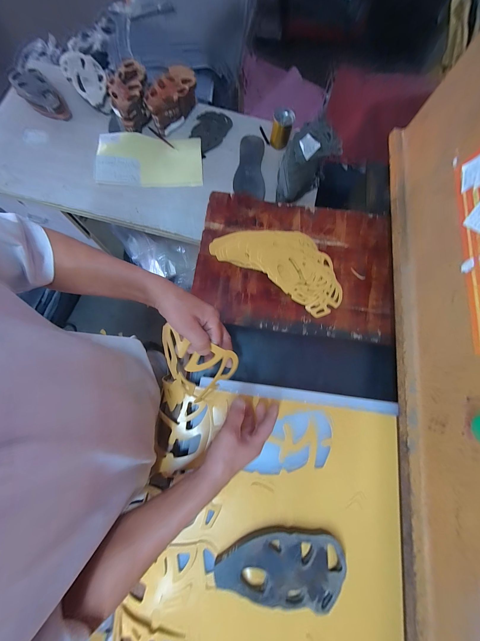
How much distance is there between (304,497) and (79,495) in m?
0.39

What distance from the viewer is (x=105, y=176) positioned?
766mm

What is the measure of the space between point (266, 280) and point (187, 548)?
0.57 m

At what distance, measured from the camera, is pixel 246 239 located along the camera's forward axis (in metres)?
0.59

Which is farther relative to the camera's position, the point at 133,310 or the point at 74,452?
the point at 133,310

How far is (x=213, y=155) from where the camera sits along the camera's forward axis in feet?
2.70

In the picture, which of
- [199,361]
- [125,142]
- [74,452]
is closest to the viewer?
[74,452]

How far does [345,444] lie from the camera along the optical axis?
0.49 meters

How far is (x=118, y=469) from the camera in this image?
0.986 feet

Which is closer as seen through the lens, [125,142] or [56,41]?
[125,142]

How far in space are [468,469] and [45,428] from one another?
0.56 metres

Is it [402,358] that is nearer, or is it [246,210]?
[402,358]

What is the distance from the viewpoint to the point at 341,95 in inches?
48.62

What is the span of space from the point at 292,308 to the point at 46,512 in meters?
0.52

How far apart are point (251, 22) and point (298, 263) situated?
1.59 meters

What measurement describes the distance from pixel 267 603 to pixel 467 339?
0.55 m

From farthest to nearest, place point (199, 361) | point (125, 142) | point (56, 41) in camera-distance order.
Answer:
point (56, 41) → point (125, 142) → point (199, 361)

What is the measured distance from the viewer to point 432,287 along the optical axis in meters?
0.45

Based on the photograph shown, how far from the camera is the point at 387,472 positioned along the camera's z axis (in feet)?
1.88

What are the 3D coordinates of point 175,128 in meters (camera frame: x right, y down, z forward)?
(-0.236, -0.702, 0.828)

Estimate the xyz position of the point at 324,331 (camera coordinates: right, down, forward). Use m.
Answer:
(0.209, 0.027, 0.561)

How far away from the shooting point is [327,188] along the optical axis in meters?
1.42

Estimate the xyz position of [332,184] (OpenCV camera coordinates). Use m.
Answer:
(0.572, -0.844, 1.402)
